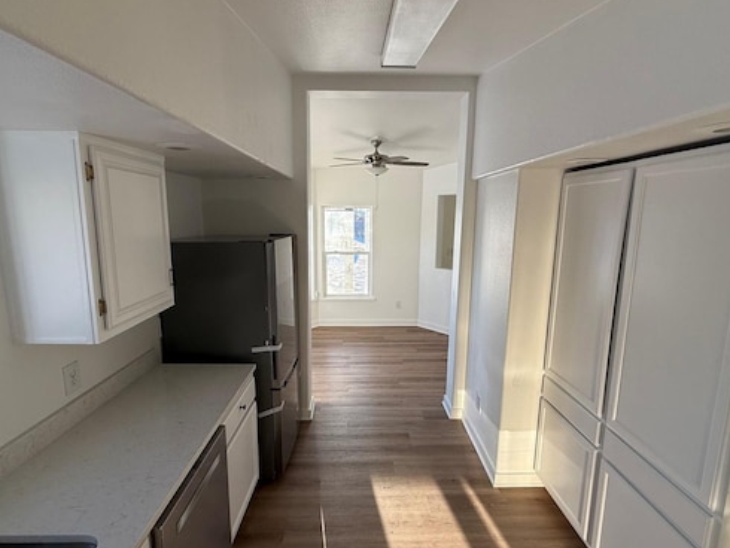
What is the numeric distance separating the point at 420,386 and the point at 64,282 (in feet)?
11.2

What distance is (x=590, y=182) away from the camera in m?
1.99

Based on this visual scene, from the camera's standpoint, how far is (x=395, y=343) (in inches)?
217

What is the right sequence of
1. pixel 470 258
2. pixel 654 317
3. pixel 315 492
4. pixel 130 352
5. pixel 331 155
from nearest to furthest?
1. pixel 654 317
2. pixel 130 352
3. pixel 315 492
4. pixel 470 258
5. pixel 331 155

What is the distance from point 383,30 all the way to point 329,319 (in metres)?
4.97

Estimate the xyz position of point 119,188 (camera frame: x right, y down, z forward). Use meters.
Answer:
(-0.94, -0.33, 1.47)

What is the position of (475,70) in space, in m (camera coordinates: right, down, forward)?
(0.79, -1.44, 2.70)

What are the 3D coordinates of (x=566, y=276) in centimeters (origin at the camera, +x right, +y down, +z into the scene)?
(119, 2, 222)

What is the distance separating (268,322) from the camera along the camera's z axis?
231 centimetres

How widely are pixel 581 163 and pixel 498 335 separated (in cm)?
117

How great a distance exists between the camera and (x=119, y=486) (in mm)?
1307

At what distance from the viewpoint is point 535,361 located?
2.45 metres

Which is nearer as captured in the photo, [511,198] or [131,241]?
[131,241]

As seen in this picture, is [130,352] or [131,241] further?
[130,352]

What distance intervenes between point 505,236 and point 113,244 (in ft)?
6.96

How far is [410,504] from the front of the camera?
2.40 metres

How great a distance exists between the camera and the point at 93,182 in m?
1.33

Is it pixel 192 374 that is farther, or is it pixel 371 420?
pixel 371 420

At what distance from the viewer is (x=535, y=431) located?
2.50m

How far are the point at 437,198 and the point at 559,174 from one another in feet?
11.6

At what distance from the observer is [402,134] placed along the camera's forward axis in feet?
13.6

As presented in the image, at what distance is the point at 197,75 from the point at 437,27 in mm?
1042

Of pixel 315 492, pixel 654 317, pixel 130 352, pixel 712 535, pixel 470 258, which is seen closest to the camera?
pixel 712 535
